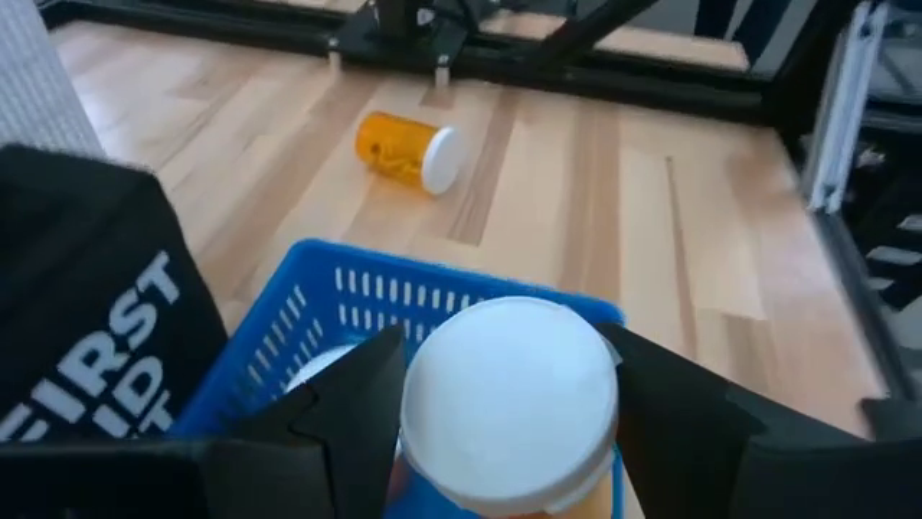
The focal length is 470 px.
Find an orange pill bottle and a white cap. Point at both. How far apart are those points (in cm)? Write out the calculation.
Orange pill bottle: pixel (411, 152), depth ≈ 32.2 cm
White cap: pixel (442, 159), depth ≈ 32.2 cm
Difference in the image plane ≈ 2.2 cm
Depth difference = 32.2 - 32.2 = 0.0 cm
Straight-line distance = sqrt(difference in the image plane^2 + depth difference^2) = sqrt(2.2^2 + 0.0^2) = 2.2 cm
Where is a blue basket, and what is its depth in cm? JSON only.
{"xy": [343, 290], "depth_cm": 23.4}
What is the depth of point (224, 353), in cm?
17.9
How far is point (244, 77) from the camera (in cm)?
44.6
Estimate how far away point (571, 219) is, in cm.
33.1
